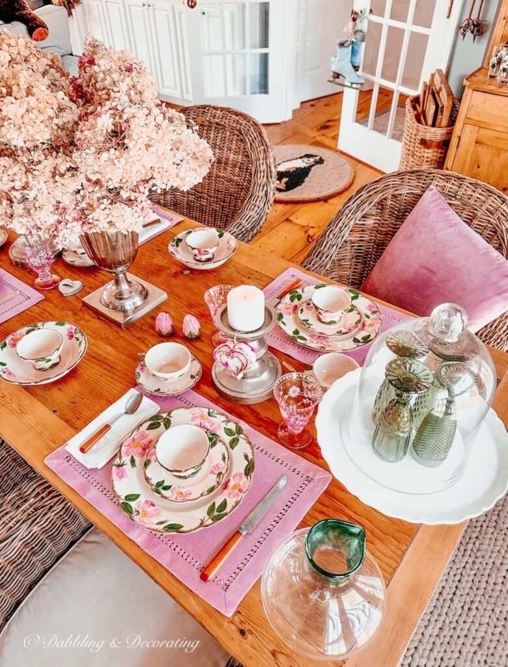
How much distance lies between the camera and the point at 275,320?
37.8 inches

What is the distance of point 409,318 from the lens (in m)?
1.17

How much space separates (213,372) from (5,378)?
1.37 ft

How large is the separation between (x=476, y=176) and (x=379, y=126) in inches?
42.5

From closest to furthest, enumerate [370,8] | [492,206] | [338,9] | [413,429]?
[413,429]
[492,206]
[370,8]
[338,9]

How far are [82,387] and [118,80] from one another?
1.90 feet

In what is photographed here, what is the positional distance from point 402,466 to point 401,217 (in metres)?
0.93

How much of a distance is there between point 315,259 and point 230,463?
2.65 ft

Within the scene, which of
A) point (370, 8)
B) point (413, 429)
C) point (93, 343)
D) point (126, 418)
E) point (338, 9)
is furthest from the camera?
point (338, 9)

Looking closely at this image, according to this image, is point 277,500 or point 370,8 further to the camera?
point 370,8

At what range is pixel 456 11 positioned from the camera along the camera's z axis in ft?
8.66

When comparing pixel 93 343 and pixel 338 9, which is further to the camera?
pixel 338 9

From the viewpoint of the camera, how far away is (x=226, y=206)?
6.20 feet

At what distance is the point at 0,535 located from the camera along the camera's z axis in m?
0.93

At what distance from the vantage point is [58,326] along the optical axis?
1.15m

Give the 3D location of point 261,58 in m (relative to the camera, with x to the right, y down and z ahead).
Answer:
(0.05, -2.02, 3.76)

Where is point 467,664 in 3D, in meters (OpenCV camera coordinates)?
(0.39, 0.61, 0.95)

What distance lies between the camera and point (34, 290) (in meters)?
1.29

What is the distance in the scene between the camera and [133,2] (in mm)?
3826

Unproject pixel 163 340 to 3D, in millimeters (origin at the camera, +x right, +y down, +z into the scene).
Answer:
(-202, 15, 1147)

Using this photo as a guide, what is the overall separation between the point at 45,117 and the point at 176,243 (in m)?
0.60

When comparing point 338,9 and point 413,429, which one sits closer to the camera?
point 413,429

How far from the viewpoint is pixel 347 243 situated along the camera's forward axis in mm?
1561
